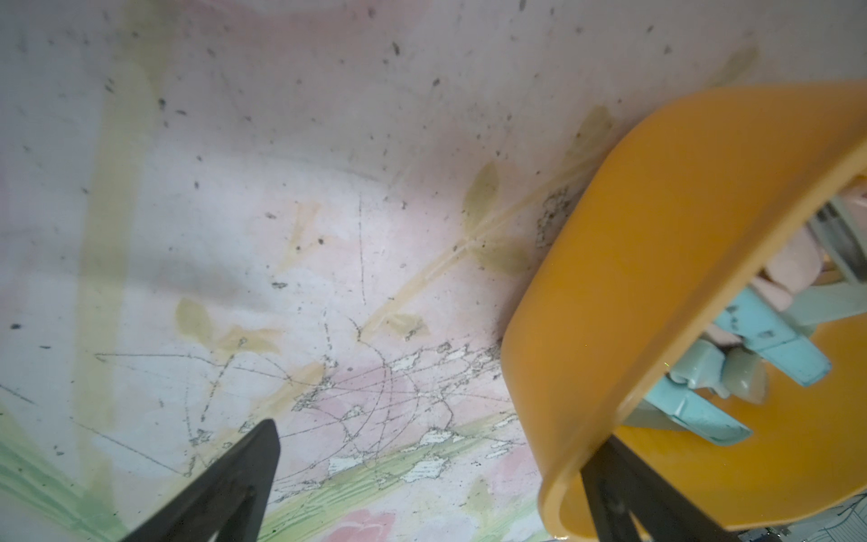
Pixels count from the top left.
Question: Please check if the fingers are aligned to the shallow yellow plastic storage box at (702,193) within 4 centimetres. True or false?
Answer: False

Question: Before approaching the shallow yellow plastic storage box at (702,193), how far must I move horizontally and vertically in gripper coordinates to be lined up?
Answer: Right 6.4 centimetres, up 7.0 centimetres

